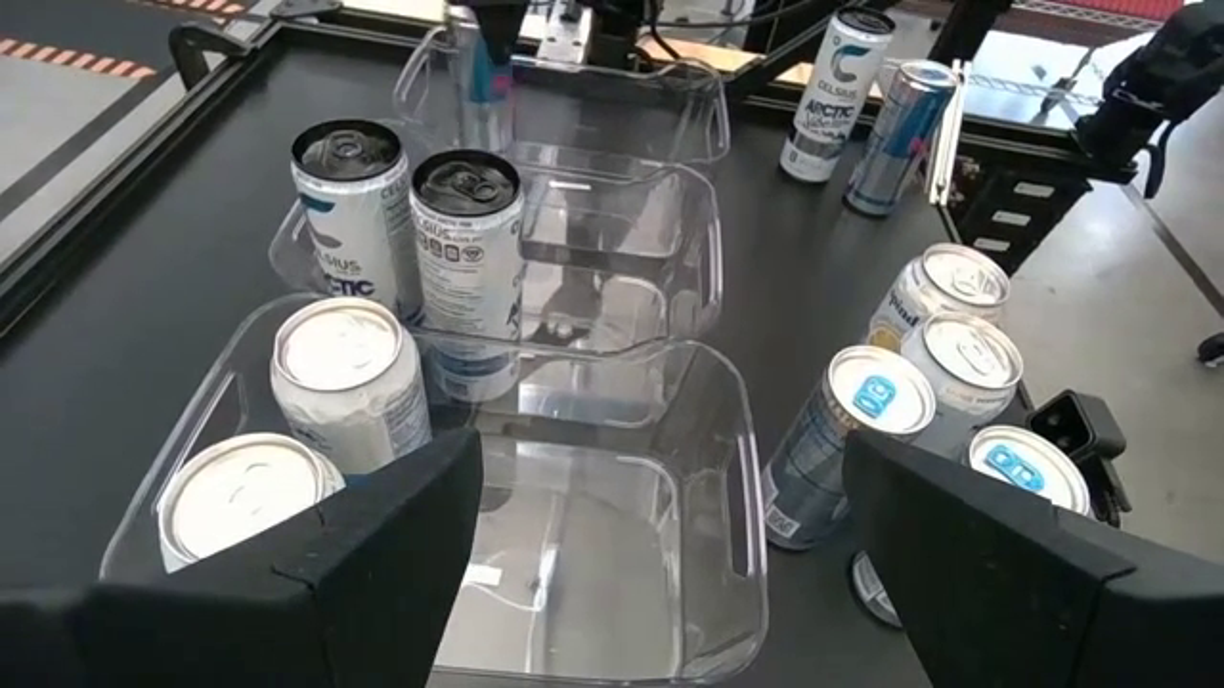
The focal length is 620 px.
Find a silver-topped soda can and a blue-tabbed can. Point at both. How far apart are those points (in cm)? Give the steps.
Silver-topped soda can: pixel (347, 360), depth ≈ 27.4 cm
Blue-tabbed can: pixel (924, 83), depth ≈ 52.7 cm
Difference across the image ≈ 44.9 cm
Depth difference = 52.7 - 27.4 = 25.3 cm
Distance = √(difference across the image² + depth difference²) = √(44.9² + 25.3²) = 51.5 cm
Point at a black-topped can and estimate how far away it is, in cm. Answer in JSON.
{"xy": [465, 182], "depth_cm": 30.6}
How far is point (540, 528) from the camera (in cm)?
36.6
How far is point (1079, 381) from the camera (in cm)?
173.7
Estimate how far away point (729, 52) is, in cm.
79.5
